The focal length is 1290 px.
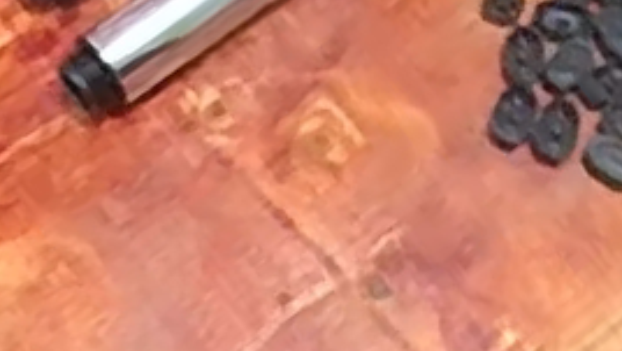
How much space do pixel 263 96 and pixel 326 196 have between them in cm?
4.4

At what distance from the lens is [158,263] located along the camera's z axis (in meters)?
0.416

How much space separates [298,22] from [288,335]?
11.6 cm

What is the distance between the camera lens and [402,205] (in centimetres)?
42.2

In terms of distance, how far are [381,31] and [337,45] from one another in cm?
1.7

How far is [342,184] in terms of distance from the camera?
427 mm

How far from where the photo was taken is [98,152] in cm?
43.5

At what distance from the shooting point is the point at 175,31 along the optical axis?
435 millimetres

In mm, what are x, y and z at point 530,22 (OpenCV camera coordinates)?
(77, -54, 447)

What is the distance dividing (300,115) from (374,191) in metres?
0.038

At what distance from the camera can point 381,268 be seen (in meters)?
0.412

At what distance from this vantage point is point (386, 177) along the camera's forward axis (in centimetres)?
42.8

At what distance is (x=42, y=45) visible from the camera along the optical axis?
0.452m

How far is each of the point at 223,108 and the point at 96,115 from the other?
4.2cm

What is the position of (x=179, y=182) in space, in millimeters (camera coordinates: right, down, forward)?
(-42, 2, 427)

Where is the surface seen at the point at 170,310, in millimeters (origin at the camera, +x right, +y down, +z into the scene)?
(-43, 42, 410)

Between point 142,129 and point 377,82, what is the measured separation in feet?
0.265

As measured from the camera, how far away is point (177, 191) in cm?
42.6
